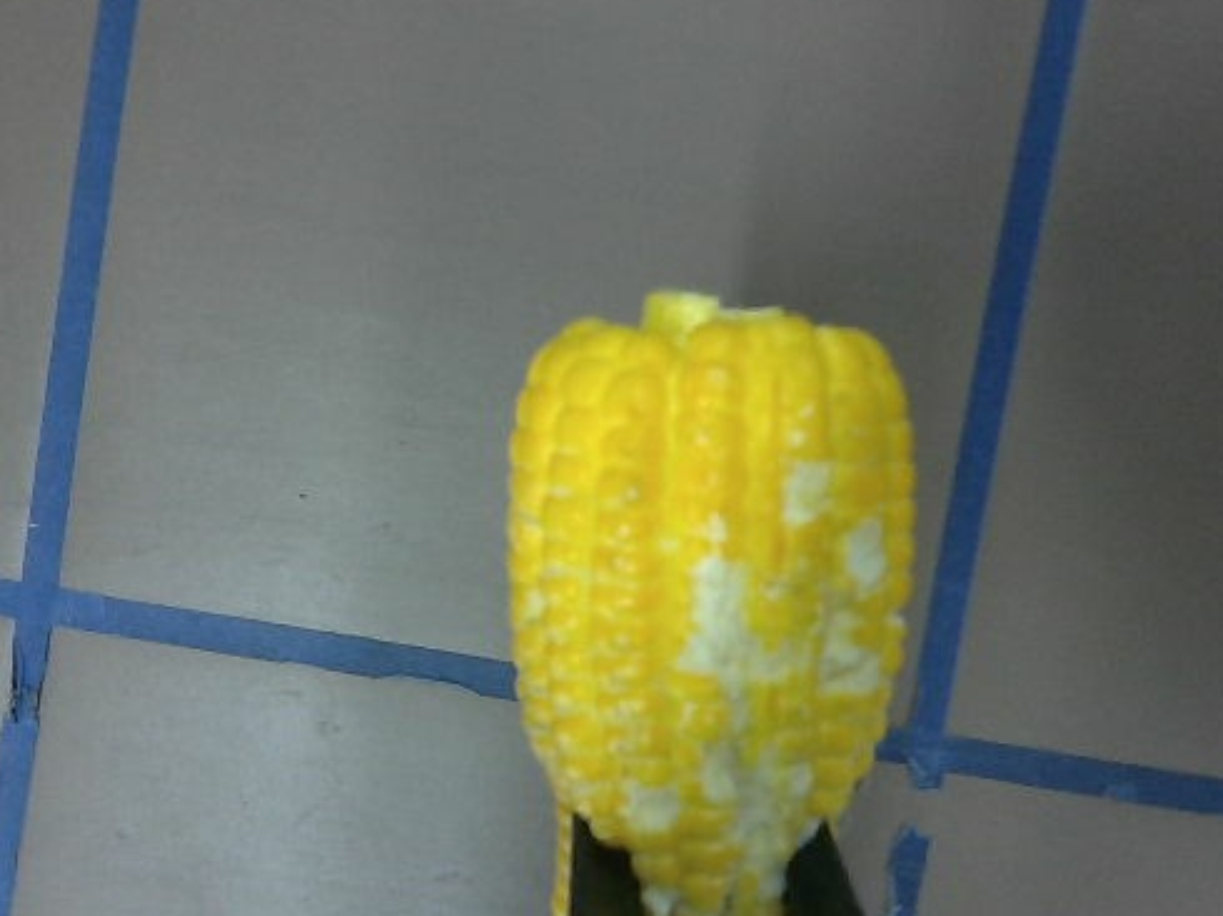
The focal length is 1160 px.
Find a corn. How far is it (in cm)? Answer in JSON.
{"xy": [712, 475], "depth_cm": 12.5}
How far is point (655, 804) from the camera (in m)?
0.13
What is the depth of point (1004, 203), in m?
0.30
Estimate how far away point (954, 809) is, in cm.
30.7
